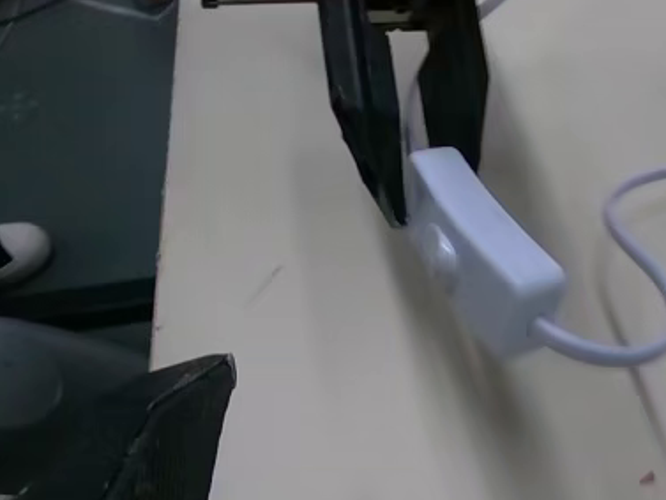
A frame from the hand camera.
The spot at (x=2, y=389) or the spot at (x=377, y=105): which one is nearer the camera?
The spot at (x=377, y=105)

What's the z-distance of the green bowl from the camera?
Not found

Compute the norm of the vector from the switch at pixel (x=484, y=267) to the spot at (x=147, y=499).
About 3.7 inches

